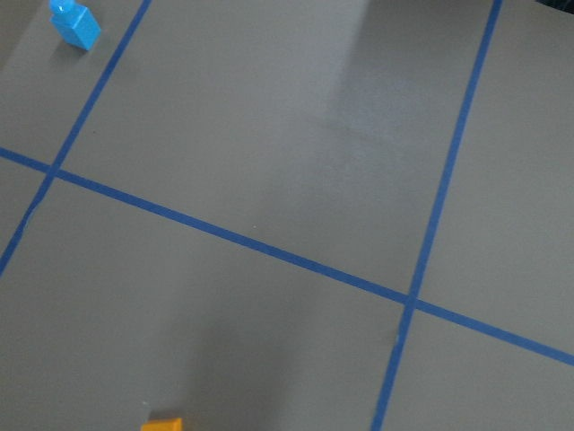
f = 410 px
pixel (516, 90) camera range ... 47.6cm
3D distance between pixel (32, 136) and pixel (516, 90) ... 54.8cm
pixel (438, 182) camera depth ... 44.7cm
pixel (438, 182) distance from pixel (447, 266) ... 9.0cm
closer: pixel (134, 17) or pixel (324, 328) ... pixel (324, 328)
